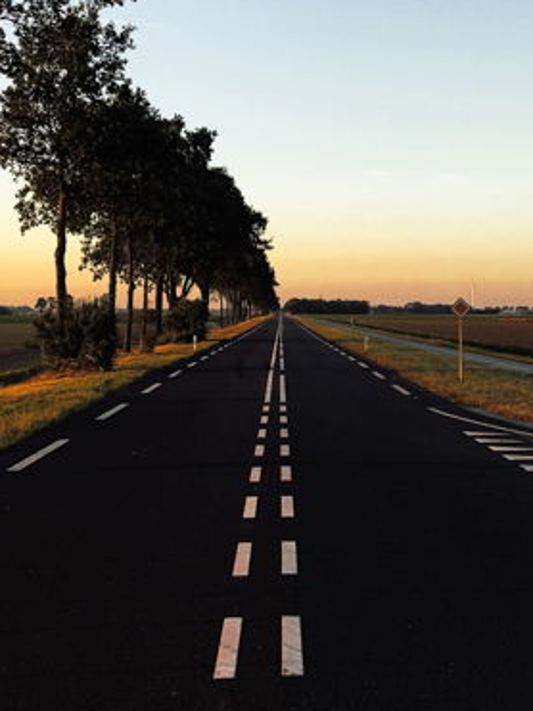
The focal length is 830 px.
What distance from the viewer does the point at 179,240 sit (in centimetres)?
4906

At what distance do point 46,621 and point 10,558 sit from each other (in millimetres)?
1644

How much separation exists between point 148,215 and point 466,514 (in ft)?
113

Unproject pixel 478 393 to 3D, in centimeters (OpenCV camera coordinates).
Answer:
(547, 95, 2155)

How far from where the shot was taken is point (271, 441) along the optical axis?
14.0 meters

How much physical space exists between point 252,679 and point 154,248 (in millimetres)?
46762

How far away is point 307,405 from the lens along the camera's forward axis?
63.6 ft

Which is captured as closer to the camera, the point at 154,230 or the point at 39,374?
the point at 39,374

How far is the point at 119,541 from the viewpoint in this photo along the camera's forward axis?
7846 mm

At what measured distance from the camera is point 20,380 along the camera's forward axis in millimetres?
30972

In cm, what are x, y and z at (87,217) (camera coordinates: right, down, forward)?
(-780, -603, 3548)

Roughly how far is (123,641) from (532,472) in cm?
749

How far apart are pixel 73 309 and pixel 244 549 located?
2373 cm

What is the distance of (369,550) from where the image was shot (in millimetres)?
7587

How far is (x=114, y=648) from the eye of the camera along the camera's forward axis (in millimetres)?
5368

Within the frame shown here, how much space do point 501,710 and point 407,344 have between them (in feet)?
178

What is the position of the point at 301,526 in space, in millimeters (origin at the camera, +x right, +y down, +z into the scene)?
(353, 1667, 8443)

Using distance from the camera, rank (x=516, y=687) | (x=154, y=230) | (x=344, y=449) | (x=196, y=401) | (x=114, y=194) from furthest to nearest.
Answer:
(x=154, y=230) > (x=114, y=194) > (x=196, y=401) > (x=344, y=449) > (x=516, y=687)

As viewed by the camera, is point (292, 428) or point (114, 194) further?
point (114, 194)

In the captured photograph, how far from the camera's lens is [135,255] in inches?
1959

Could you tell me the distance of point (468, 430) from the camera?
15.7 m

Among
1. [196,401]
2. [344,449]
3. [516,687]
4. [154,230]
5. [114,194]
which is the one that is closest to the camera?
[516,687]

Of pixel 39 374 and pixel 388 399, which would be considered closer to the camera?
pixel 388 399
